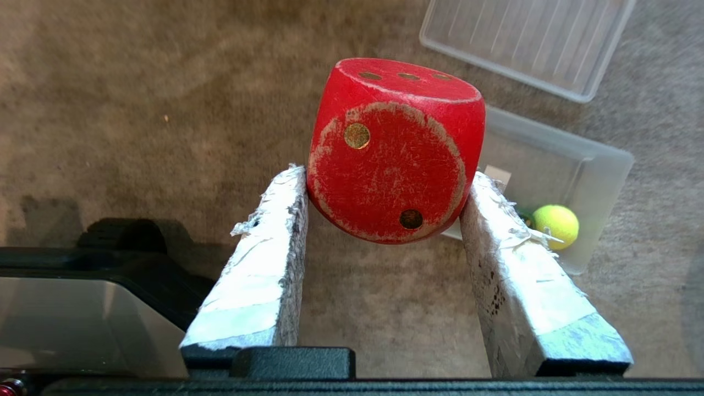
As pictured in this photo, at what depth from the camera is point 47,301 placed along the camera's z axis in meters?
0.318

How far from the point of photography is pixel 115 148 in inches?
21.43

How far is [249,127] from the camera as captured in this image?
21.09 inches

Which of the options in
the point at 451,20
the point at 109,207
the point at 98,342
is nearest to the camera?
the point at 98,342

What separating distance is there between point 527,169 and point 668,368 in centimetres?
43.9

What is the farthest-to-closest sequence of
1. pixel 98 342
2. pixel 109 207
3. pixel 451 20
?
pixel 109 207
pixel 451 20
pixel 98 342

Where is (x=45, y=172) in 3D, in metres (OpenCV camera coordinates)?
(-0.481, -0.049, 0.552)

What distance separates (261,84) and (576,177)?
1.623 ft

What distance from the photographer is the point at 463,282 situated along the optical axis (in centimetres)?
56.9

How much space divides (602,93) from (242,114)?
1.763 ft

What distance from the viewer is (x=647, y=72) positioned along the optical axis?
0.516 m

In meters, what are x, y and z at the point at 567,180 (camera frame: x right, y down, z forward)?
(0.328, -0.035, 0.537)

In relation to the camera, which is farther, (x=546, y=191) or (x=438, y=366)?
(x=438, y=366)

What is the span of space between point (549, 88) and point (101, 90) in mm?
664

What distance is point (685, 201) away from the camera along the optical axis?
1.807ft

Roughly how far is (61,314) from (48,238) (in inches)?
13.45

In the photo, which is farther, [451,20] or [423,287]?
[423,287]

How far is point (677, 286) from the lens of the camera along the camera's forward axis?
578mm

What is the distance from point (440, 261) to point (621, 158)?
0.931 ft

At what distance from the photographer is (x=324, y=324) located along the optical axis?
1.928ft

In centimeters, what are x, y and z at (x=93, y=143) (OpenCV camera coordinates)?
(-40.0, -9.3, 54.3)

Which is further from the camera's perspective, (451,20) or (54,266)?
(451,20)

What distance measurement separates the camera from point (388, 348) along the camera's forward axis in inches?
23.33
